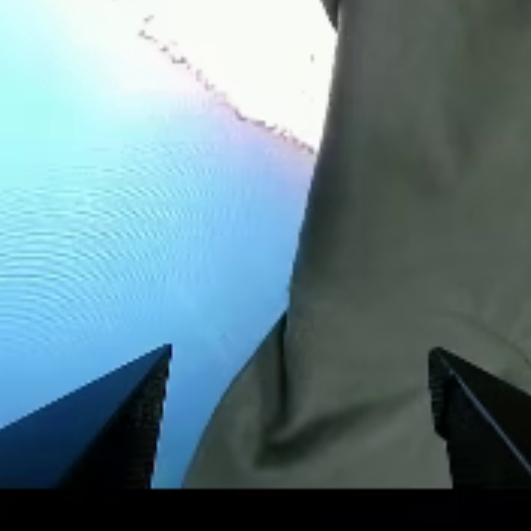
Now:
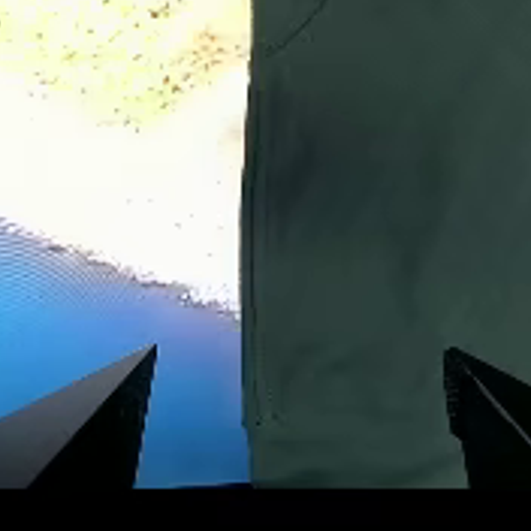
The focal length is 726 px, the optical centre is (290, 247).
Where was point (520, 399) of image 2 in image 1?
on the gripper
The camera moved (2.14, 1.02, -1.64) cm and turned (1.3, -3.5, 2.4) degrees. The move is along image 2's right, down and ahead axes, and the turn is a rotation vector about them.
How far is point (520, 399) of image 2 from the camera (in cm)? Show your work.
In image 1: it moves with the camera, so can't triangulate
Estimated depth ~ 9.3 cm
